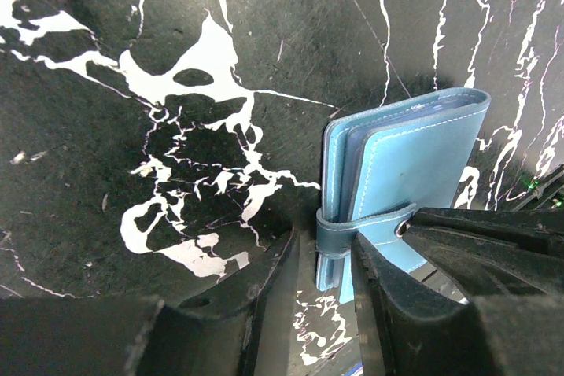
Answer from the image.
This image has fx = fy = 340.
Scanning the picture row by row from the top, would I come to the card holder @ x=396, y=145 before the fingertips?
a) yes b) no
a

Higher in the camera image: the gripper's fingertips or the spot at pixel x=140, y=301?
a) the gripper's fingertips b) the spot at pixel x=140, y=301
a

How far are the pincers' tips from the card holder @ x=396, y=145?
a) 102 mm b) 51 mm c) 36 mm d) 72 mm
b

